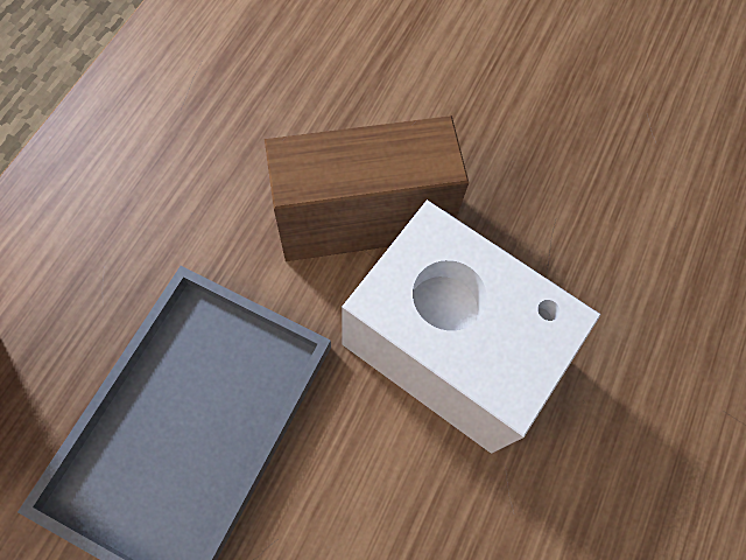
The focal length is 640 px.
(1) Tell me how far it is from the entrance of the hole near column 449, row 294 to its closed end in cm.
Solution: 1.6
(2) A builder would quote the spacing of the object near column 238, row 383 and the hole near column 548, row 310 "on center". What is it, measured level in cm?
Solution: 13.7
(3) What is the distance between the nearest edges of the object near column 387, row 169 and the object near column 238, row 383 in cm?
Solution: 2.5
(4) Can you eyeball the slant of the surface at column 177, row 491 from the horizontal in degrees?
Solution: 0
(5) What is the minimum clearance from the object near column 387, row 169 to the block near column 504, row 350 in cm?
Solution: 0.4
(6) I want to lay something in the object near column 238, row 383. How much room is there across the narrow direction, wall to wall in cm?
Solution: 6.3
